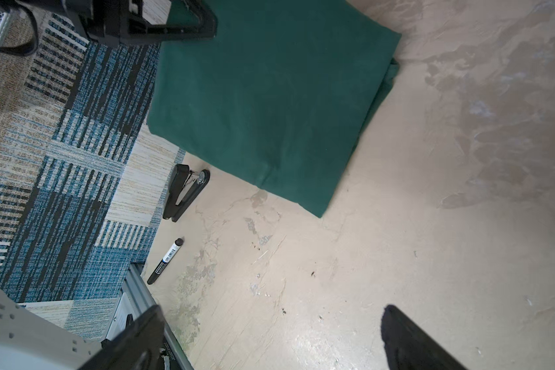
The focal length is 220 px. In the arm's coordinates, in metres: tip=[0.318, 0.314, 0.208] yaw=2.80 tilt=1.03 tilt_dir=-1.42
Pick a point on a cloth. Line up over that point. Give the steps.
Cloth: at (267, 97)
Going straight down, the gripper lands at: (383, 303)
Error right in the picture ~ -0.056 m
Error up in the picture ~ 0.203 m
Picture right, in the arm's axes = (cos(yaw), sin(yaw)) = (cos(2.80), sin(2.80)) = (-0.942, 0.335)
Picture up, in the arm's axes = (-sin(yaw), cos(yaw)) = (-0.335, -0.942)
Move = error right * picture right + error up * picture up = -0.056 * (-0.942, 0.335) + 0.203 * (-0.335, -0.942) = (-0.015, -0.210) m
New position = tip + move = (0.318, 0.314) + (-0.015, -0.210) = (0.303, 0.104) m
Length of the move = sqrt((-0.015)**2 + (-0.210)**2) = 0.211 m
Lined up already (within 0.02 m)? 0.211 >= 0.02, so no
